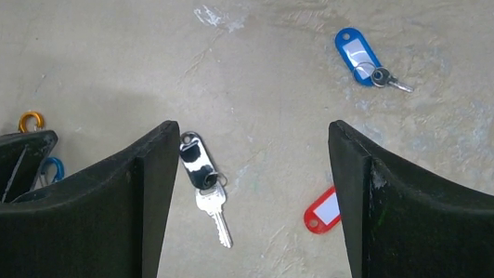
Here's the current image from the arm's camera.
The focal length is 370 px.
open gripper how much for the blue-tagged key near (362, 61)? In metres, please. Format: JSON
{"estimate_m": 0.021}
From the image, estimate how long the blue-tagged key near (362, 61) really is. In metres, please. Format: JSON
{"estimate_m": 0.041}
Calculate the distance from the red-tagged key near (322, 215) to the blue-tagged key near (362, 61). In metres, please. Format: JSON
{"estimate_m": 0.119}
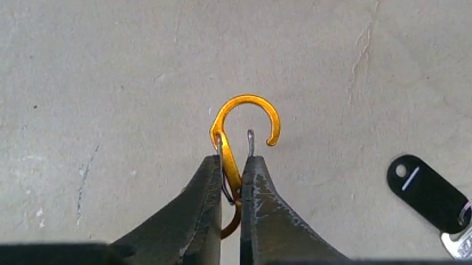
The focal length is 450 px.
open gripper how much for the black-tagged key? In metres, please. Format: JSON
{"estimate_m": 0.021}
From the image, estimate how long the black-tagged key really is. In metres, please. Format: JSON
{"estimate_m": 0.049}
